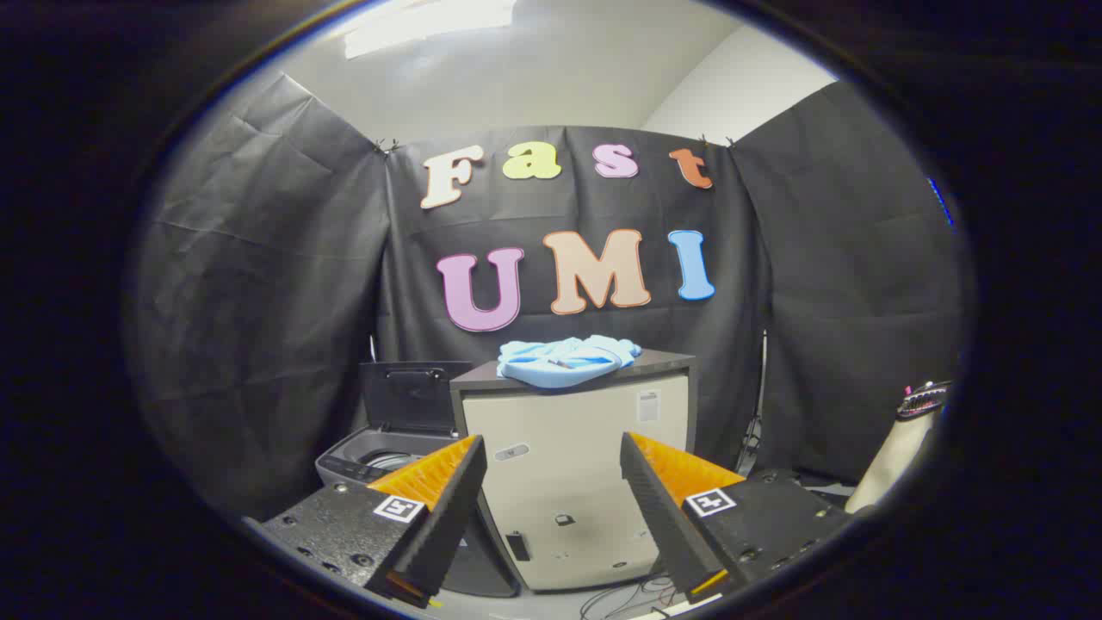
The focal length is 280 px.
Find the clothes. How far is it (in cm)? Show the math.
Pixel: (565, 361)
Opposite edges: (497, 368), (637, 357)
Apparent span = √((637 − 497)² + (368 − 357)²) = 140 px
Actual span ≈ 20.2 cm
Distance from the camera = focal length × actual span / apparent span = 280 × 20.2 / 140 = 40.4 cm
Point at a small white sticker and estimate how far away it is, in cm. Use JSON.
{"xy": [647, 407], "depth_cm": 38.6}
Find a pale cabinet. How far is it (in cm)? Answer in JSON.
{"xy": [572, 481], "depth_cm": 36.9}
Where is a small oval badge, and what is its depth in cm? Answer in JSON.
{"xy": [512, 451], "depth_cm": 36.5}
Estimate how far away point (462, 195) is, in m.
0.924
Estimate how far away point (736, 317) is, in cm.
92.5
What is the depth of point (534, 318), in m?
0.907
